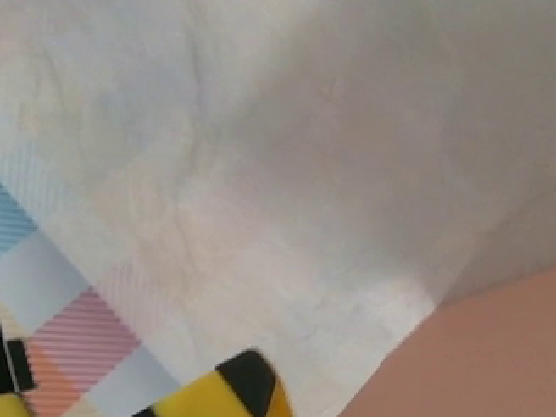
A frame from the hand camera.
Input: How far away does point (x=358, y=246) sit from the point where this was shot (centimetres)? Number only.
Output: 30.9
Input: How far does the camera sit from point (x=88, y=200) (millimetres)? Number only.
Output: 537
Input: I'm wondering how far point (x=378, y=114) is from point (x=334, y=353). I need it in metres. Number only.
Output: 0.195
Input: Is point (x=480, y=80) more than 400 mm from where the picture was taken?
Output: No
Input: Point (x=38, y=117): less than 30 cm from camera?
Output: No
